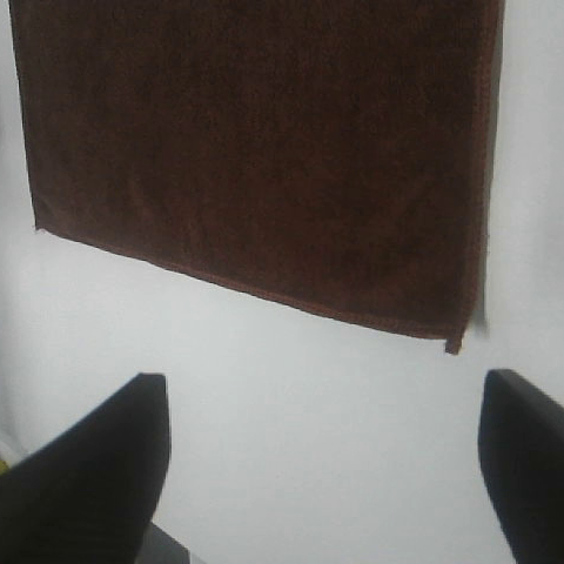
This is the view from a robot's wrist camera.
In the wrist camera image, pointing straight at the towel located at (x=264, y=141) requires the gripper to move up.
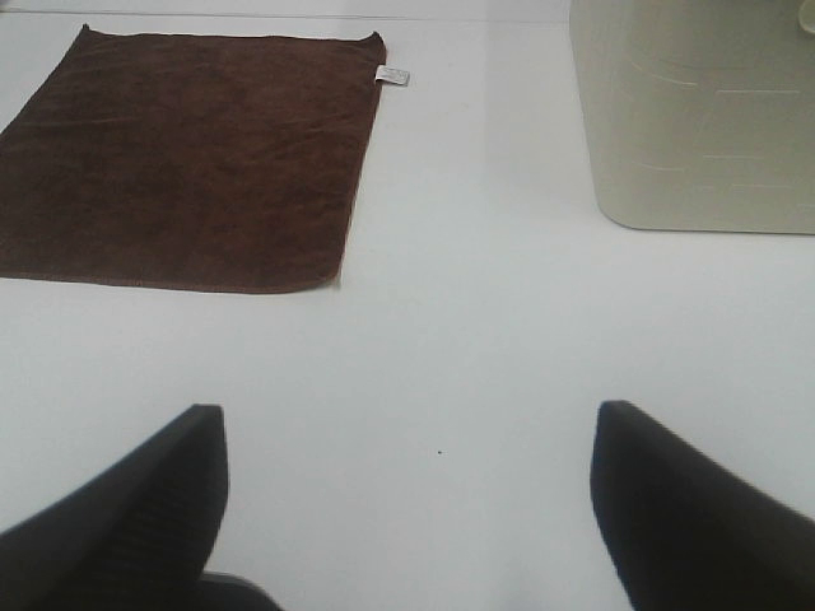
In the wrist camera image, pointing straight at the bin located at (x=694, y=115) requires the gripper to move up.
